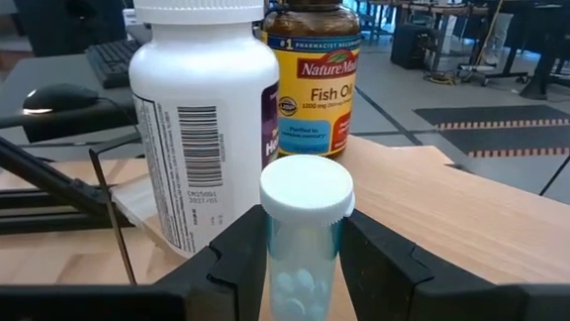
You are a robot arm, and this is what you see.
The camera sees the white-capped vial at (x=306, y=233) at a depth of 0.1m.
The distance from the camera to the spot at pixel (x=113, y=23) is 3.7m.
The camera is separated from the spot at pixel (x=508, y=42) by 3.8m.
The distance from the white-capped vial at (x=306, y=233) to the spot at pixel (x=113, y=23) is 4.4m.
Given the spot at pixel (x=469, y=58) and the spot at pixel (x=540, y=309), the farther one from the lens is the spot at pixel (x=469, y=58).
